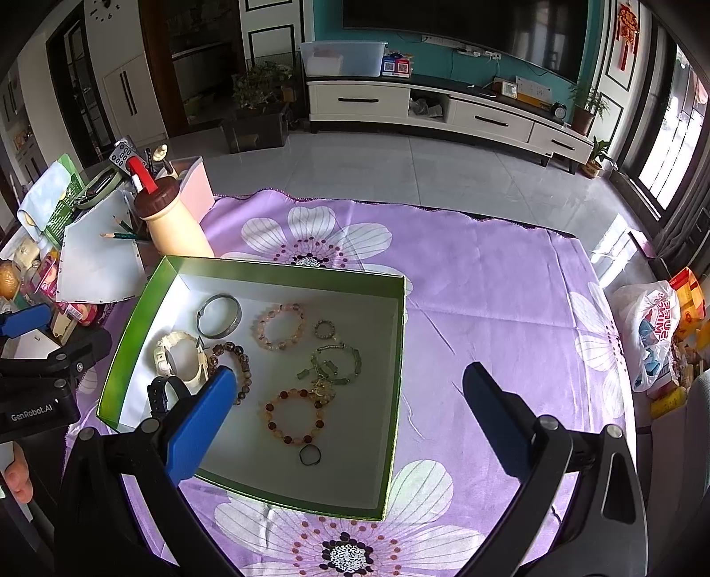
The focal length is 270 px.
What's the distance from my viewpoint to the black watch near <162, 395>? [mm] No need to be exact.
183

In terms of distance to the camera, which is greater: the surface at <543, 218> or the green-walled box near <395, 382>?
surface at <543, 218>

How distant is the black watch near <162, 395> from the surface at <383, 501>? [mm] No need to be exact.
197

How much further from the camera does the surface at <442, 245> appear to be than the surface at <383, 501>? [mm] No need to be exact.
231

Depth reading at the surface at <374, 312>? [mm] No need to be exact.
293

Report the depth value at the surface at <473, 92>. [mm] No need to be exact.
1188

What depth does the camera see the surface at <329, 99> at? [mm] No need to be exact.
1333

